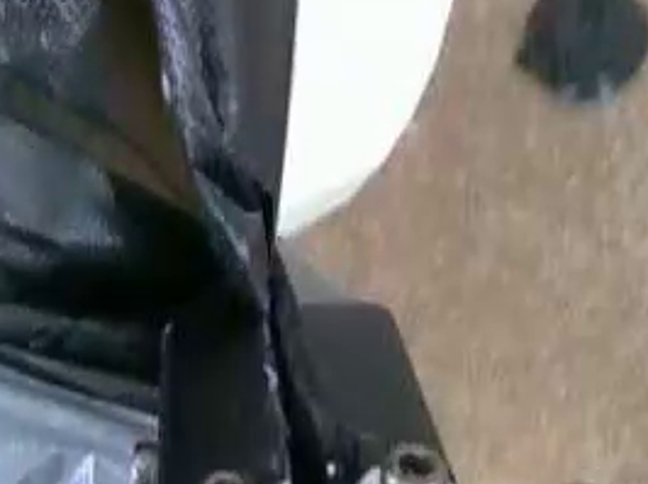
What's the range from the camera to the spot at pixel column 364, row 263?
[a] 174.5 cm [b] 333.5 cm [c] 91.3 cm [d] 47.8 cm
d

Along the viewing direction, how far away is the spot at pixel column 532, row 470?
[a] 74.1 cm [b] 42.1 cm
b

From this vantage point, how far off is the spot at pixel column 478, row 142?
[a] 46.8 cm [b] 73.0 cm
a

